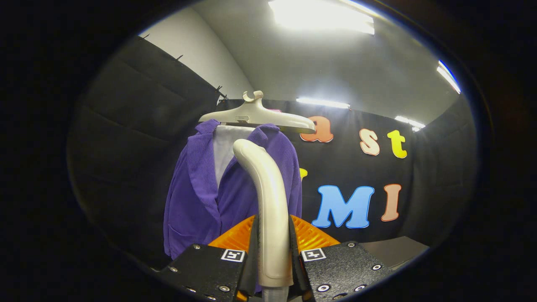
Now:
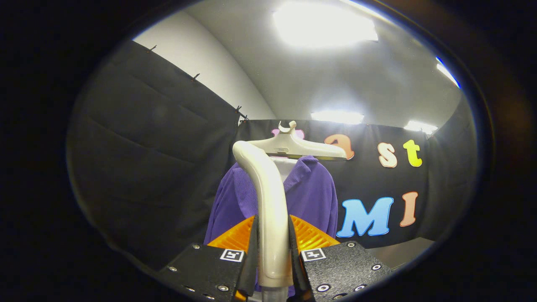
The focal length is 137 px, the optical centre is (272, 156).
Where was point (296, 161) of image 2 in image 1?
[254, 128]
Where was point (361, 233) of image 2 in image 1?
[338, 224]
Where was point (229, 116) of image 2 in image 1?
[208, 95]
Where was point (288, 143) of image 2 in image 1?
[251, 113]
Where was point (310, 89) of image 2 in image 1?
[297, 74]
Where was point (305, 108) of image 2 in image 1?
[288, 90]
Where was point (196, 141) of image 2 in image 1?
[171, 119]
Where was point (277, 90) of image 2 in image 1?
[263, 73]
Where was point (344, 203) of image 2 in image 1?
[320, 188]
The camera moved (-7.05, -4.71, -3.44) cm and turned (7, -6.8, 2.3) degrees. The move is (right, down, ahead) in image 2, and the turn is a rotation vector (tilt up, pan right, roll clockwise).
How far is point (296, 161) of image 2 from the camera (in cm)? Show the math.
Same point in image 1: (254, 128)
Lens distortion: small
With the camera's turn undone = (254, 128) rotated by (-7, 6.8, -2.3) degrees = (270, 146)
Parallax in x = 270 − 296 = -26 px
Pixels from centre = 270 − 272 = -2 px
Depth = (focal length × move right − pixels from centre × move ahead) / parallax = (137 × (-7.05) − (-2) × (-3.44)) / (-26) = (-965.85 − 6.88) / (-26) = -972.73 / (-26) = 37.4 cm
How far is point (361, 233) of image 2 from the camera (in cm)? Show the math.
Same point in image 1: (338, 224)
Lens distortion: too large to triangulate
Depth ≈ 56.8 cm
